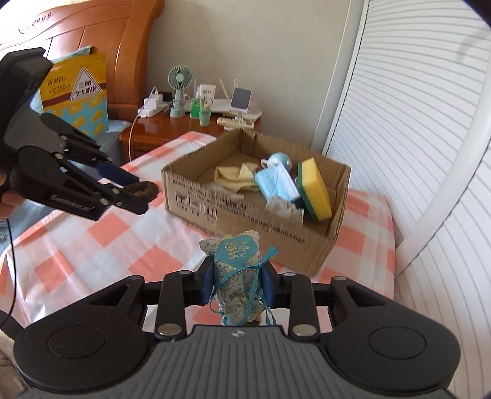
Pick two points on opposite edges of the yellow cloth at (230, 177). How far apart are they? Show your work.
Actual size ≈ 6.9 cm
Endpoints: (214, 179), (253, 176)
Apparent size = √((253 − 214)² + (179 − 176)²) = 39 px
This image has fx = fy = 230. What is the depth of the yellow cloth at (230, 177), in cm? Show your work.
Depth = focal length × actual size / apparent size = 230 × 6.9 / 39 = 40.7 cm
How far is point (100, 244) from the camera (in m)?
0.295
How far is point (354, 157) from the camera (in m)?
0.709
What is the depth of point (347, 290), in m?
0.077
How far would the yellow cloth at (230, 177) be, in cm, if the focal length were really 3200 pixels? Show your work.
Depth = focal length × actual size / apparent size = 3200 × 6.9 / 39 = 566.2 cm
